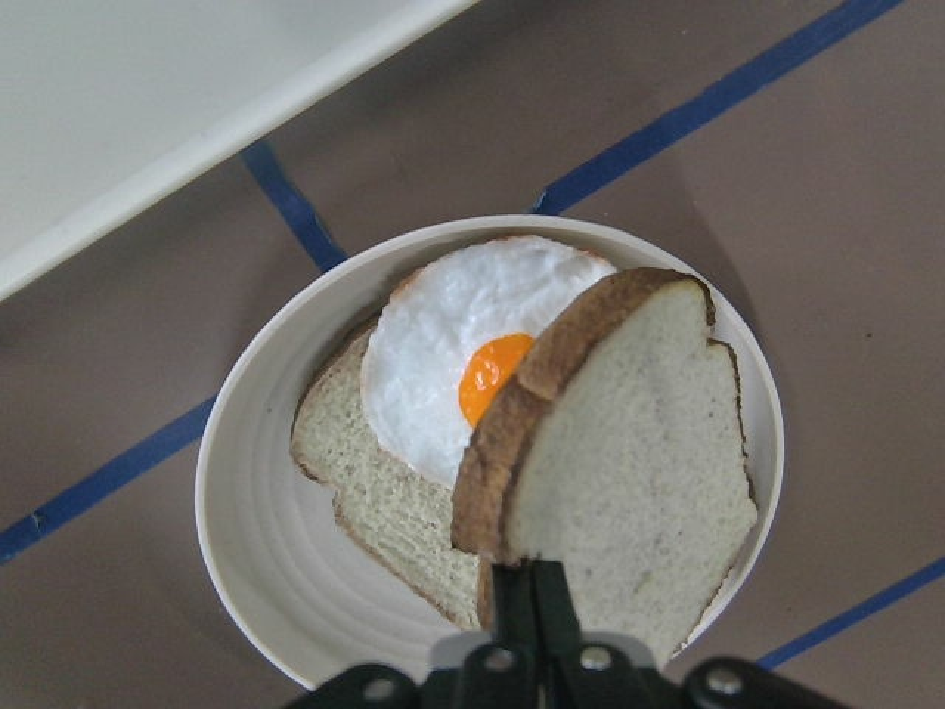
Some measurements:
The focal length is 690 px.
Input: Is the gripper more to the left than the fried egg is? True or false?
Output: False
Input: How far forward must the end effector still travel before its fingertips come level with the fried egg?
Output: Approximately 5.4 cm.
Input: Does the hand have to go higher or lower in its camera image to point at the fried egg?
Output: Go up to aim at the fried egg.
